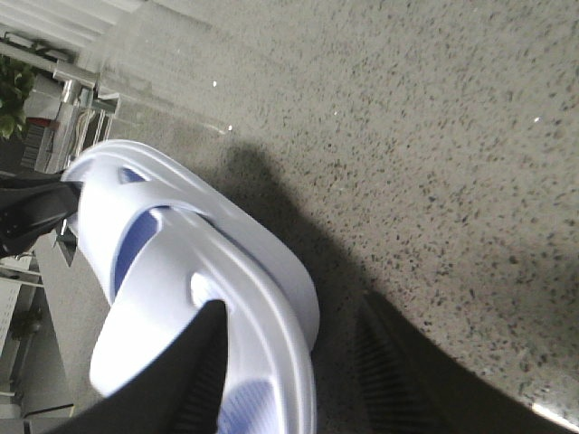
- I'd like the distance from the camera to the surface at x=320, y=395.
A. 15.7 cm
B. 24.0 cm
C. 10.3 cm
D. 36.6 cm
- B
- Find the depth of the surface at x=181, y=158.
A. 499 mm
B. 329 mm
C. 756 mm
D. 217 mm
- A
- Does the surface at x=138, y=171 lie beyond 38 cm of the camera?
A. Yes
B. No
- B
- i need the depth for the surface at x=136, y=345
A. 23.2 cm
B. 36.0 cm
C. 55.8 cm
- A
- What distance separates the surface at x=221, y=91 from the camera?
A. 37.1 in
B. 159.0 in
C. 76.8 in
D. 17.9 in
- D
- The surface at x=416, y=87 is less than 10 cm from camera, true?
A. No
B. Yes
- A
